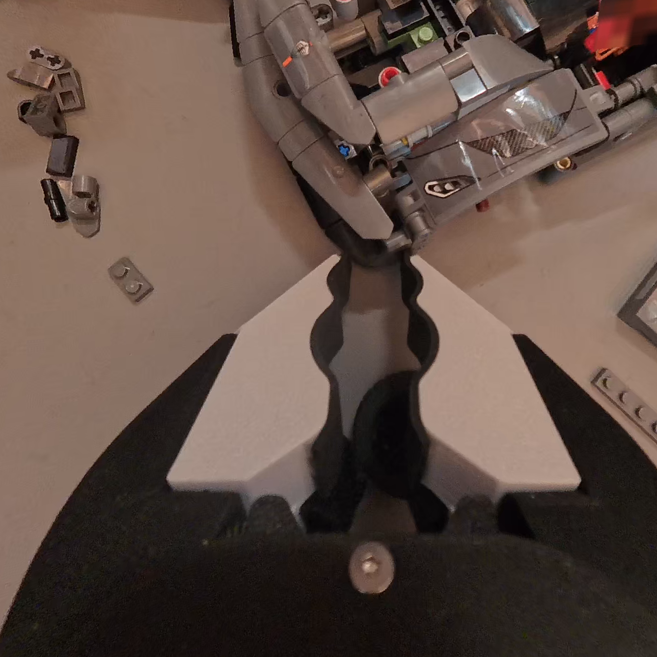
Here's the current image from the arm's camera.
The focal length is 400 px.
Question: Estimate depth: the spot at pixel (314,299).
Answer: 107mm

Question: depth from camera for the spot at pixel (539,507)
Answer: 59mm

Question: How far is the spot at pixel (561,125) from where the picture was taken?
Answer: 100mm

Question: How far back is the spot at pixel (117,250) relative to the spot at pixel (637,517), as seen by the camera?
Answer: 107mm

